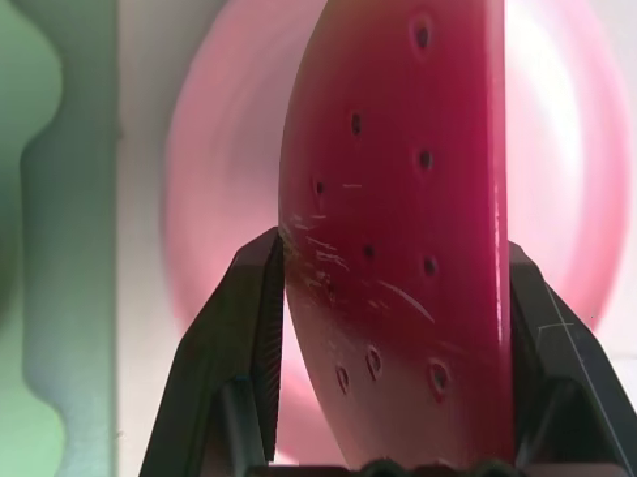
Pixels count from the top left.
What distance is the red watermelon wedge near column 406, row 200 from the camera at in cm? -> 8.2
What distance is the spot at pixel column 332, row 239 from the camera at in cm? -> 10.1
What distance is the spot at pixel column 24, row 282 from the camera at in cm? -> 14.5
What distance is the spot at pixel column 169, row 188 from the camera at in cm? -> 15.8
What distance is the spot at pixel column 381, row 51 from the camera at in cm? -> 8.1
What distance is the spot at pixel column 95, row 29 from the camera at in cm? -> 14.2
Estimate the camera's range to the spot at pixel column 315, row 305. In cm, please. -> 11.5
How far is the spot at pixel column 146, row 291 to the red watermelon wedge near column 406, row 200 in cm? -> 10.4
